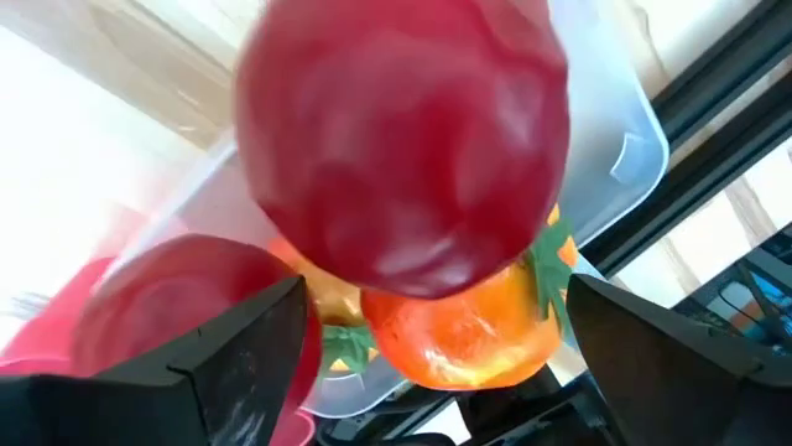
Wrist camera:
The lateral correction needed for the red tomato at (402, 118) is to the left.
